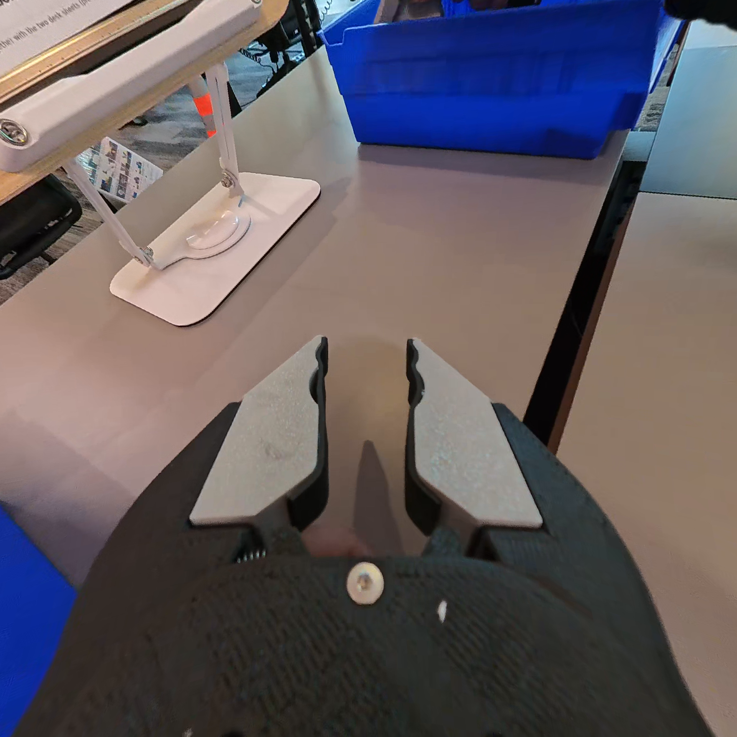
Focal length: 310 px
Which object lies further away from the lens, the spot at pixel (109, 501) or the spot at pixel (132, 314)?
The spot at pixel (132, 314).
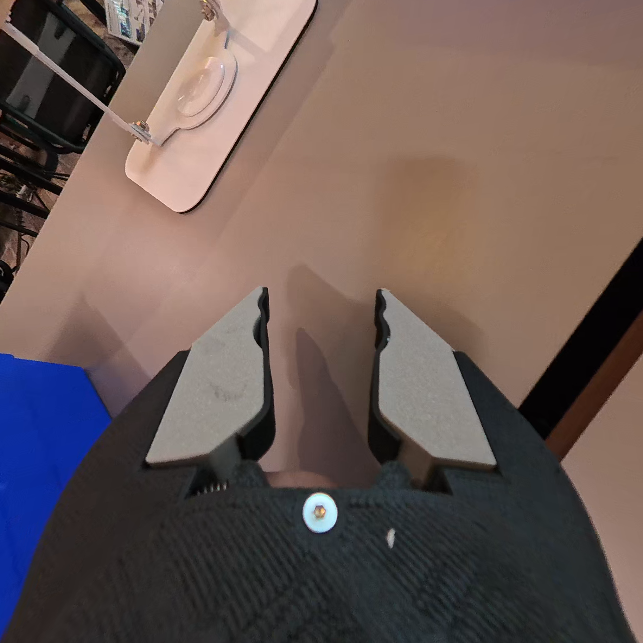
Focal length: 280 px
Which object lies further away from the lens, the spot at pixel (422, 46) or the spot at pixel (14, 46)?
The spot at pixel (14, 46).
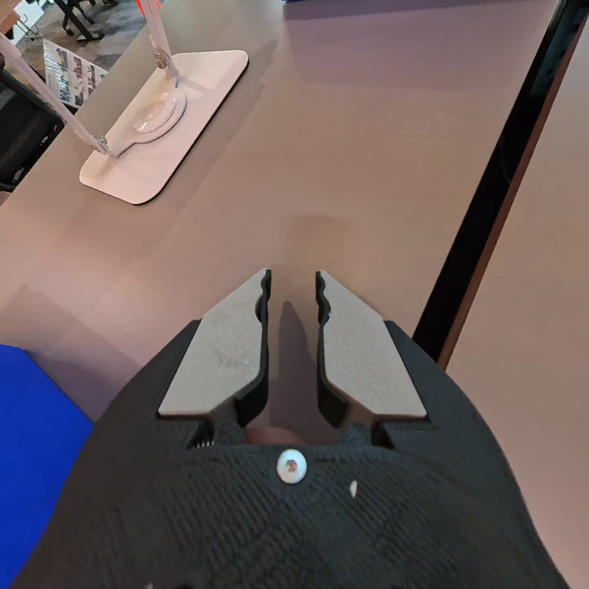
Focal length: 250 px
Which object lies further away from the lens, the spot at pixel (440, 292) or the spot at pixel (215, 287)?
The spot at pixel (215, 287).
